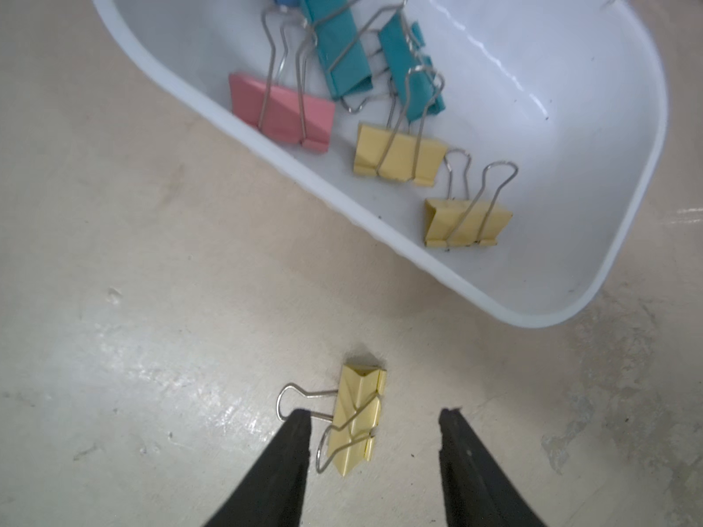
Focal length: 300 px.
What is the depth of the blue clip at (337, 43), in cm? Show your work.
Physical size ≈ 2.4 cm
Edge pixels: (317, 50), (358, 38)
Size in the image = √((358 − 317)² + (50 − 38)²) = 43 px
Distance from the camera = focal length × physical size ÷ size in the image = 300 × 2.4 ÷ 43 = 16.7 cm
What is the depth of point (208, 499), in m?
0.164
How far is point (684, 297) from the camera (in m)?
0.261
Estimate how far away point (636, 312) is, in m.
0.247
